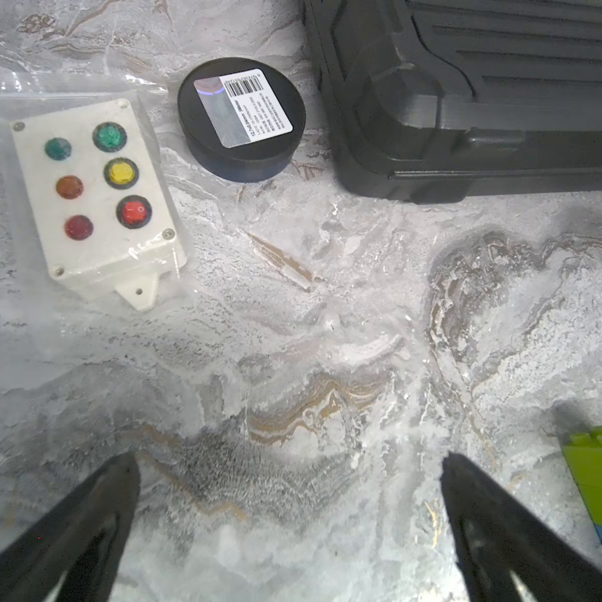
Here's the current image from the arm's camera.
Does the TCP fall short of the black round labelled tin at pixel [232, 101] after 12cm along its heading?
A. Yes B. No
A
distance left right from fingers to the black round labelled tin?
A. left 3.7cm B. right 3.7cm
A
on the wrist cam picture how far up or down is the black round labelled tin from where the fingers aim
A. down 8.9cm B. up 8.9cm
B
